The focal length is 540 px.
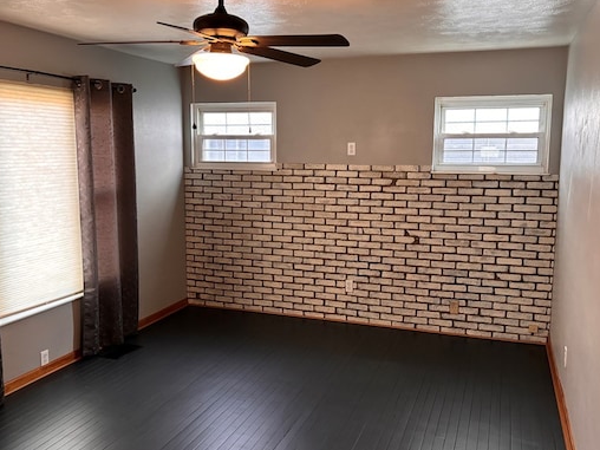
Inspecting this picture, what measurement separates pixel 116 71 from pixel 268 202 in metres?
1.81

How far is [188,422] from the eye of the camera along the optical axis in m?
3.25

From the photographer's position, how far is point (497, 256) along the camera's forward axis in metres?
4.63

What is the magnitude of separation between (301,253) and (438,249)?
130cm

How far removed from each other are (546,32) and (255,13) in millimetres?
2019

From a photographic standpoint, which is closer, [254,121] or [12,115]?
[12,115]

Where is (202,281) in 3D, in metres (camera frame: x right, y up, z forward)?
(-1.02, -0.59, 5.61)

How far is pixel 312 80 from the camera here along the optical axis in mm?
4984

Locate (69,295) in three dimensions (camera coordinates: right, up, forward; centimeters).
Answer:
(-175, -54, 409)

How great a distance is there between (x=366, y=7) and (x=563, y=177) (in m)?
2.04

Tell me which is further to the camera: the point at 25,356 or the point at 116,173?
the point at 116,173

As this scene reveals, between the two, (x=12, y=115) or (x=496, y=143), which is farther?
(x=496, y=143)

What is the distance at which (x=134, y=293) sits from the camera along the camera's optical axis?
463 cm

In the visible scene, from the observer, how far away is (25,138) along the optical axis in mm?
3616

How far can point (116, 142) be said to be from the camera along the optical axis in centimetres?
434

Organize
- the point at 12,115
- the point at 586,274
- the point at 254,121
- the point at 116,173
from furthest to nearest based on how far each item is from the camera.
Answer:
the point at 254,121 > the point at 116,173 > the point at 12,115 > the point at 586,274

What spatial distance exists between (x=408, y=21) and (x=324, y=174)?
193 cm

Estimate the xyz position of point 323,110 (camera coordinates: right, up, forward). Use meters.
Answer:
(0.21, 1.07, 4.99)

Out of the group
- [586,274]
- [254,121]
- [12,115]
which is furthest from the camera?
[254,121]

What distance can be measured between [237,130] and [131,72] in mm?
1171

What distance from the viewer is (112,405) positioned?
3.44 metres

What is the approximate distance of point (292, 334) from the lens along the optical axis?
481 cm

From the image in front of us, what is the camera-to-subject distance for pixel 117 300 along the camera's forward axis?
4.38 metres
